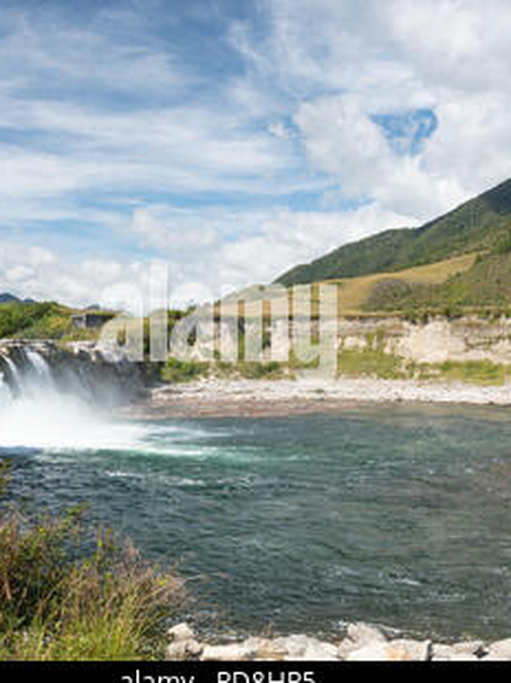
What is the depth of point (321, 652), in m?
5.88
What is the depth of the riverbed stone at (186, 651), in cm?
584.0
